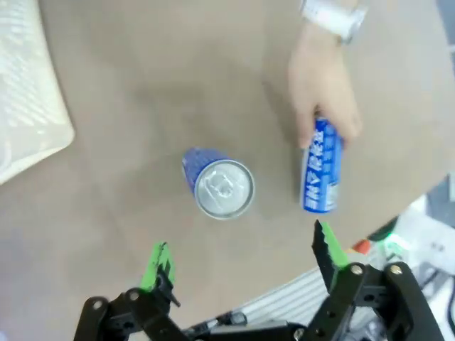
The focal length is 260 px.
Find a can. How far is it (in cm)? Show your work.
Location: (220, 181)
Opposite edges: (192, 192), (247, 167)
Apparent size = sqrt((247 - 192)^2 + (192 - 167)^2) = 60 px
Physical size: about 5.2 cm
Depth = focal length * physical size / apparent size = 260 * 5.2 / 60 = 22.5 cm
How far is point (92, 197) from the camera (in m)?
0.316
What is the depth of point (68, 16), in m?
0.256
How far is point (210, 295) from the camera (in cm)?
38.8
